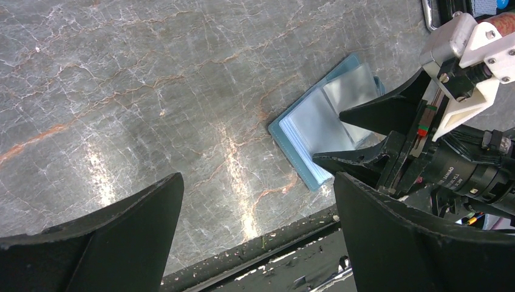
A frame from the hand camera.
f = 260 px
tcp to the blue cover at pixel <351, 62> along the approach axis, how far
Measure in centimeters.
21.6 cm

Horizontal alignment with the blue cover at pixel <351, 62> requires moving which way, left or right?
Right

